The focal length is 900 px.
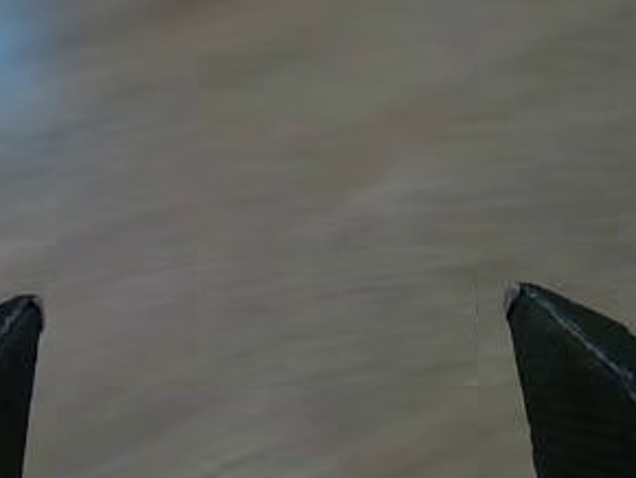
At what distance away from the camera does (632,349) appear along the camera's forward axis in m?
0.091

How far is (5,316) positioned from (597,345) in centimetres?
6.2

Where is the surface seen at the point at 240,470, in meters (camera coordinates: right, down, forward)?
(-0.017, 0.048, 0.187)

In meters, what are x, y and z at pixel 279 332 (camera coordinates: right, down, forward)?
(-0.010, 0.022, 0.213)

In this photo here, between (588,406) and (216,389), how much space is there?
0.396 ft

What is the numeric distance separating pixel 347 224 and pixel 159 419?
74 mm

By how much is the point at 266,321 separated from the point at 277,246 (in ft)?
0.082

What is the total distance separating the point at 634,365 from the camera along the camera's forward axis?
0.089 meters

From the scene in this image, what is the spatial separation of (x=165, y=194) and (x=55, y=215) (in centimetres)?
3.2

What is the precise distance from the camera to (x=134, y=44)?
0.996 feet

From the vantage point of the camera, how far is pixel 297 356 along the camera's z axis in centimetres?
20.8

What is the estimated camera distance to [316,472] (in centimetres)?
18.7

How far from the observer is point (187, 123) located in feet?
0.887

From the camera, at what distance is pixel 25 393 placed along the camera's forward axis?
0.101 metres

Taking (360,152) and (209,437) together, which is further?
(360,152)

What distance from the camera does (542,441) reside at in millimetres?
104

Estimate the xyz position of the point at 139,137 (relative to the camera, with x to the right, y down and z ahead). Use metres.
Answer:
(-0.055, -0.031, 0.267)

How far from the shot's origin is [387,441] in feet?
0.631
